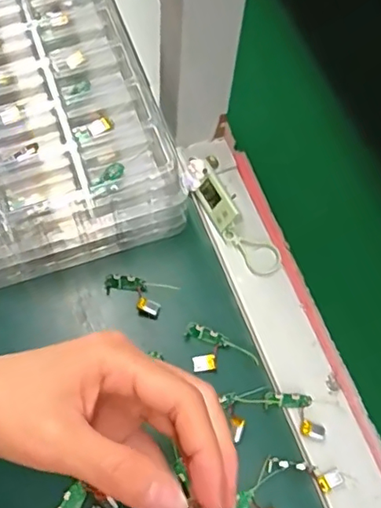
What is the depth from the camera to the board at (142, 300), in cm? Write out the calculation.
Edges: (110, 274), (178, 289)
True span parallel to the image plane: about 4.8 cm
Apparent span = sqrt((178 - 110)^2 + (289 - 274)^2) = 70 px
Focal length: about 550 px
Depth = focal length * true span / apparent span = 550 * 4.8 / 70 = 37.7 cm
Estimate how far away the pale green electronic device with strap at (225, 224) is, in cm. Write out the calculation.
Edges: (181, 158), (273, 273)
True span parallel to the image plane: about 10.7 cm
Apparent span = sqrt((273 - 181)^2 + (273 - 158)^2) = 147 px
Depth = focal length * true span / apparent span = 550 * 10.7 / 147 = 40.0 cm
